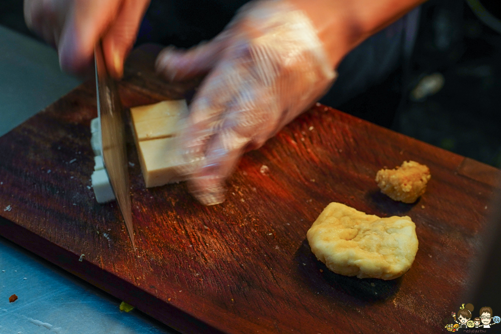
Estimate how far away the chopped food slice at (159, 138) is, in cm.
71.8
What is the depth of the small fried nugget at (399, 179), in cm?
69.8
